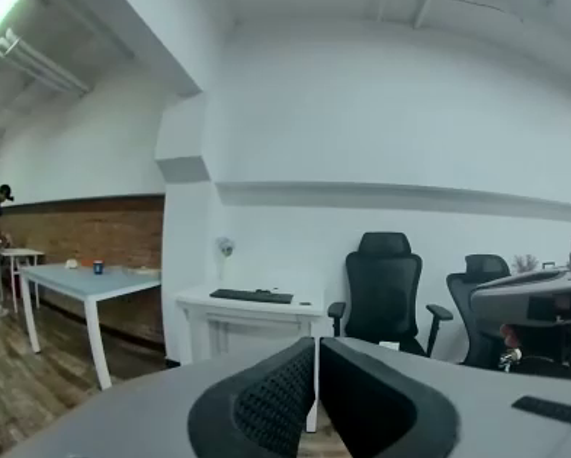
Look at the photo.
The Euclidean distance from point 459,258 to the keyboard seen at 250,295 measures 1.51 m.
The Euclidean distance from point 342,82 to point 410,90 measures 0.54 m.
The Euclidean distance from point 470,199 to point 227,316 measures 1.88 m.
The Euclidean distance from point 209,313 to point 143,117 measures 1.88 m.
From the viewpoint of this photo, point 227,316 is 1.08 m away.
